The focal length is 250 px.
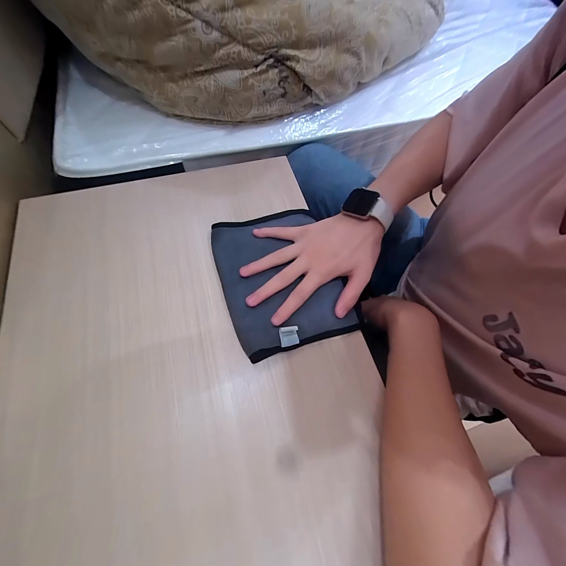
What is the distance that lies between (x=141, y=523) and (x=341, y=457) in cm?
18.8

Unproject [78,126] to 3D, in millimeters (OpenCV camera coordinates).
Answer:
(-353, -270, 431)

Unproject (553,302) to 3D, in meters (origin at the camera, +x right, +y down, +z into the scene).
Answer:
(0.197, 0.014, 0.187)

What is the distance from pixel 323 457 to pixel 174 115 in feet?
1.856

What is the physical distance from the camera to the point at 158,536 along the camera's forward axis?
0.220m

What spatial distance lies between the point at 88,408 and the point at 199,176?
331mm

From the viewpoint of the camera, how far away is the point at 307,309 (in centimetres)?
30.2

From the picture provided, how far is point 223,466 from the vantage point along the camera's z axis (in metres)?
0.245

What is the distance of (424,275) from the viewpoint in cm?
40.1

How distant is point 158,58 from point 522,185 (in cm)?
48.8

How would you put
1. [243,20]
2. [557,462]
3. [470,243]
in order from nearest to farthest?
[557,462]
[470,243]
[243,20]

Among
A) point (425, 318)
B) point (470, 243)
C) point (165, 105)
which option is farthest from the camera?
point (165, 105)

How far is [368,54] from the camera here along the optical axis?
454mm

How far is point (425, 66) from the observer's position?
22.90 inches

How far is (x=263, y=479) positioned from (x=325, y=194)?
40.7cm

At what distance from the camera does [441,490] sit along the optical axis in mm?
200

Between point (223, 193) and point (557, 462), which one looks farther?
point (223, 193)

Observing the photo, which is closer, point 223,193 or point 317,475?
point 317,475

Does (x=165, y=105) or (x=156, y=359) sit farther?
(x=165, y=105)

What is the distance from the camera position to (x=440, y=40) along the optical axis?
0.641 meters

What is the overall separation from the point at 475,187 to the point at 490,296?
0.116 meters

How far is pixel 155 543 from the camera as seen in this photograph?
218 millimetres

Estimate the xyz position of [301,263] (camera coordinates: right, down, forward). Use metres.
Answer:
(0.023, -0.025, 0.318)
